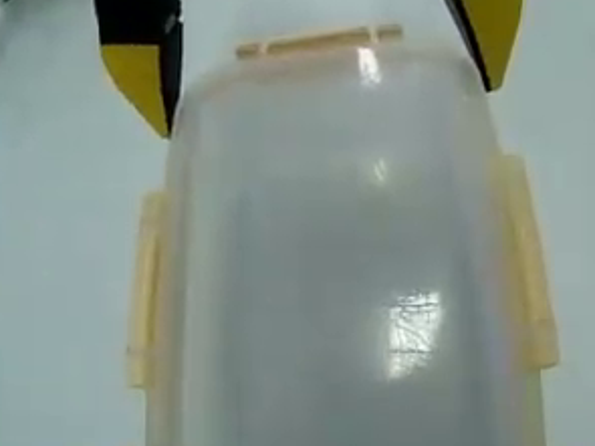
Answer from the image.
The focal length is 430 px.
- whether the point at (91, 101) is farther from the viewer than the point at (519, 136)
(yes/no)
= yes
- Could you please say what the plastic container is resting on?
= The plastic container is on a pale, plain surface.
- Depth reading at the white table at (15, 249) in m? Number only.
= 0.248
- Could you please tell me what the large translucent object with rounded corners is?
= It is a plastic container with clips along its sides.
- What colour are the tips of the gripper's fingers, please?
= Yellow and black
